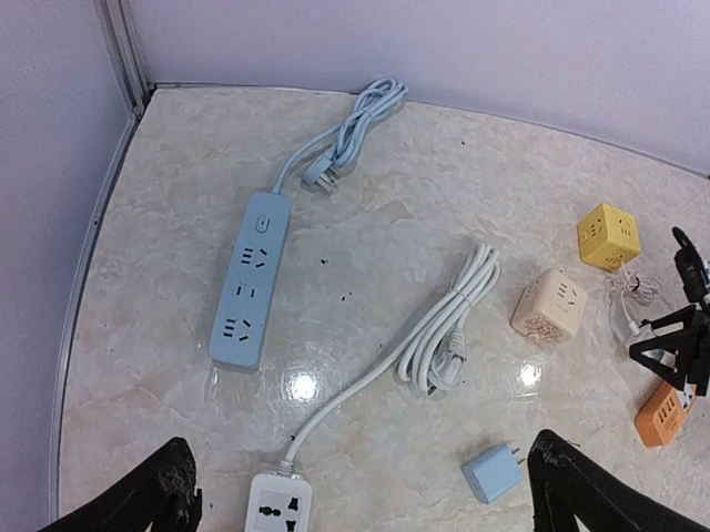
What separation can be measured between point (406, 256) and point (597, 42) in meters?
0.416

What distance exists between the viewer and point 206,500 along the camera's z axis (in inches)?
11.06

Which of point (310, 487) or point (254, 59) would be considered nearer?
point (310, 487)

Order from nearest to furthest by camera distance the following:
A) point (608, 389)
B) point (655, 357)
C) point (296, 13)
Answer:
point (655, 357) → point (608, 389) → point (296, 13)

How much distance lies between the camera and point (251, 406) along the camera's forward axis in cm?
32.3

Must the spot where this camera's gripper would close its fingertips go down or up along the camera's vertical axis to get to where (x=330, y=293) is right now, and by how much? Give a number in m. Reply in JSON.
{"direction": "up", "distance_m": 0.025}

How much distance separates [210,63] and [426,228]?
1.207 ft

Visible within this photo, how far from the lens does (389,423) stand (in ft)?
1.096

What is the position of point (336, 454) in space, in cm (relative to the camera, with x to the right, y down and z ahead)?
(-1.7, 16.4, 31.6)

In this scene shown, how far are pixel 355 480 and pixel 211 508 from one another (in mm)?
130

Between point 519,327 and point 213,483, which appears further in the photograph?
point 519,327

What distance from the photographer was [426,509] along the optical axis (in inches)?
11.93

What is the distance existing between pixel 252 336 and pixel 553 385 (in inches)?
12.19

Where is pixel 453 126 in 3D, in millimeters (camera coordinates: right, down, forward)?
(134, -194, 509)

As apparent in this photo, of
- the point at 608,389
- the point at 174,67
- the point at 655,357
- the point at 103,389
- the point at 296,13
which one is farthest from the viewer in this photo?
the point at 174,67

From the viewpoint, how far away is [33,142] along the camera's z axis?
10.75 inches

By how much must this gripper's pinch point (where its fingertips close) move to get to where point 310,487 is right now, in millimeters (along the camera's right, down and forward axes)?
(-37, 123, 180)

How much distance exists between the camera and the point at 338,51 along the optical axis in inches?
18.16

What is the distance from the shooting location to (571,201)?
0.489 m

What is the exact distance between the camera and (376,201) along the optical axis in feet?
1.424

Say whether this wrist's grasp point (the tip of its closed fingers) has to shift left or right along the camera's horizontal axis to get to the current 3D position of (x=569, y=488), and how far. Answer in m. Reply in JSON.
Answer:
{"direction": "right", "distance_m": 0.048}

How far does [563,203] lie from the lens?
0.483 metres

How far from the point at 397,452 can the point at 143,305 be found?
0.278 metres

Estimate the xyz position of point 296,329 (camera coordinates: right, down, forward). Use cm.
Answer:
(-5.5, 5.8, 35.9)

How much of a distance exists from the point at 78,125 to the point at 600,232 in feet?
2.057

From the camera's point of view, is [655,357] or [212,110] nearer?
[655,357]

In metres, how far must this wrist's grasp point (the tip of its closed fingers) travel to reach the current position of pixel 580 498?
0.056
